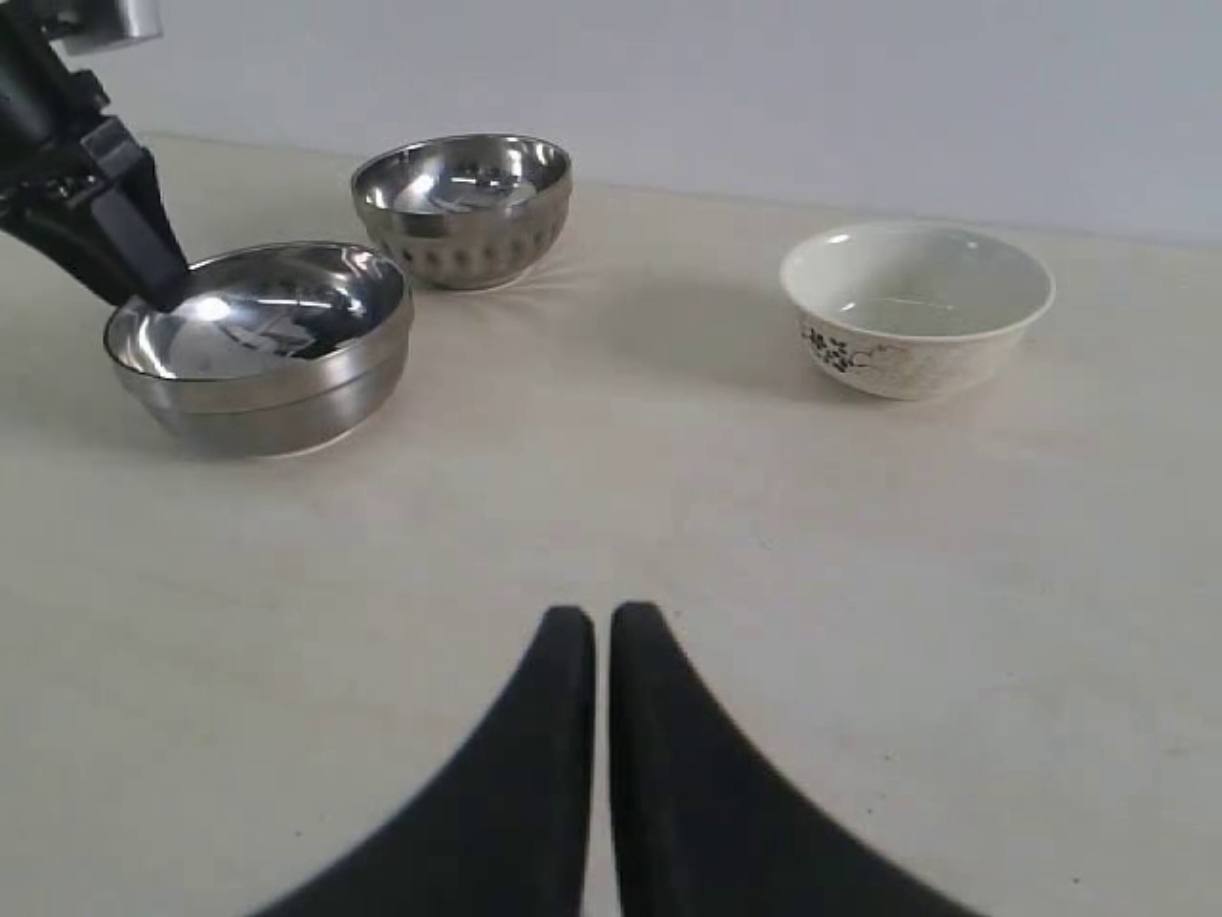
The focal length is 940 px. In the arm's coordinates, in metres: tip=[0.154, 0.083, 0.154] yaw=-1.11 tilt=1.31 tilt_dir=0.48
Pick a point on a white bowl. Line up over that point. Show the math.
White bowl: at (913, 310)
Going straight down, the gripper lands: below the picture
Offset right in the picture ≈ 0.161 m
Offset up in the picture ≈ 0.374 m
Picture right, in the arm's axes = (cos(yaw), sin(yaw)) = (cos(-1.11), sin(-1.11)) = (0.445, -0.896)
Picture up, in the arm's axes = (-sin(yaw), cos(yaw)) = (0.896, 0.445)
Move = offset right × picture right + offset up × picture up = 0.161 × (0.445, -0.896) + 0.374 × (0.896, 0.445) = (0.407, 0.022) m
New position = tip + move = (0.154, 0.083) + (0.407, 0.022) = (0.561, 0.105) m
Length of the move = √(0.407² + 0.022²) = 0.408 m
Lined up before moving (within 0.02 m)? 0.408 ≥ 0.02, so no
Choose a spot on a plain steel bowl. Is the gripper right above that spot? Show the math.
Plain steel bowl: at (472, 230)
Going straight down, the gripper lands: below the picture
Offset right in the picture ≈ -0.080 m
Offset up in the picture ≈ 0.421 m
Picture right, in the arm's axes = (cos(yaw), sin(yaw)) = (cos(-1.11), sin(-1.11)) = (0.445, -0.896)
Picture up, in the arm's axes = (-sin(yaw), cos(yaw)) = (0.896, 0.445)
Move = offset right × picture right + offset up × picture up = -0.080 × (0.445, -0.896) + 0.421 × (0.896, 0.445) = (0.342, 0.259) m
New position = tip + move = (0.154, 0.083) + (0.342, 0.259) = (0.496, 0.342) m
Length of the move = √(0.342² + 0.259²) = 0.429 m
Lined up (within 0.02 m)? 0.429 ≥ 0.02, so no
